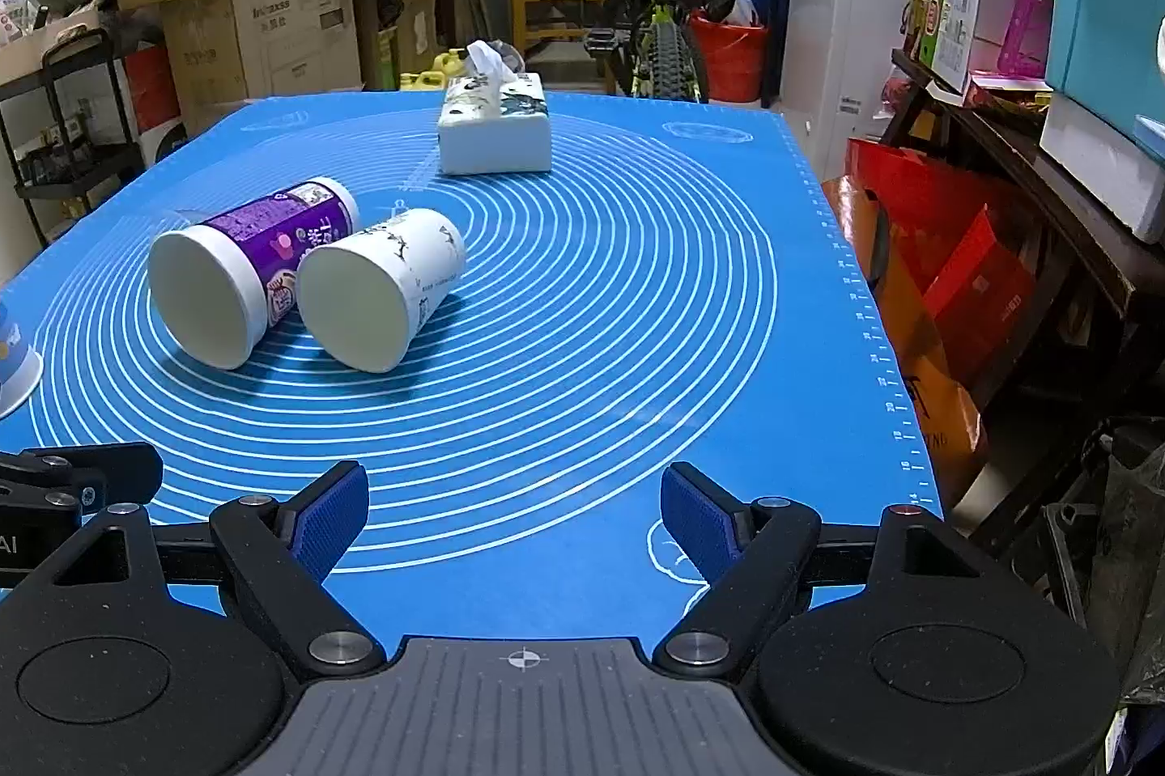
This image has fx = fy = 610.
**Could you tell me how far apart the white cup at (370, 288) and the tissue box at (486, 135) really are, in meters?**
0.230 meters

